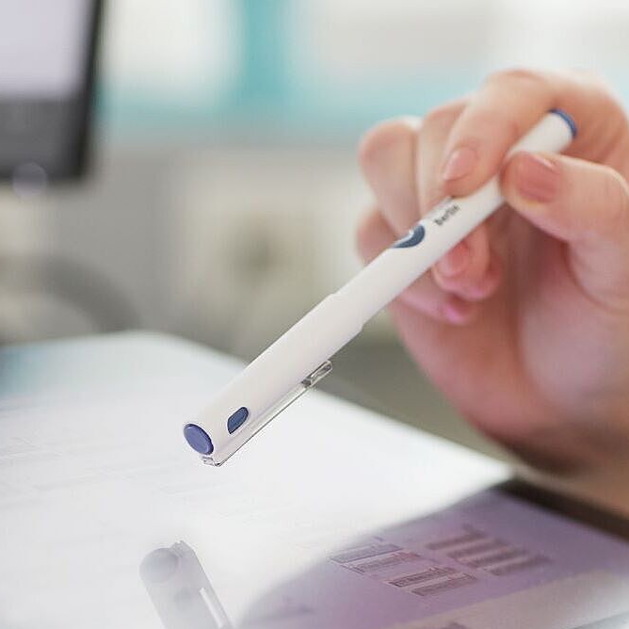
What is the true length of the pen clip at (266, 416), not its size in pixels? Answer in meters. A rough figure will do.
It measures roughly 0.04 meters.
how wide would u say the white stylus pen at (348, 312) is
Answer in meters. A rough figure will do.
Somewhere near 0.01 meters.
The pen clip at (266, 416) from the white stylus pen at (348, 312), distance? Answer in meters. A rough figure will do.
Straight line: 0.04 meters.
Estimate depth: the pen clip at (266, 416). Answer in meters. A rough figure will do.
I'd say 0.48 meters.
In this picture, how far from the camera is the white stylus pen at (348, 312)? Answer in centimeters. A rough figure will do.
That's 51 centimeters.
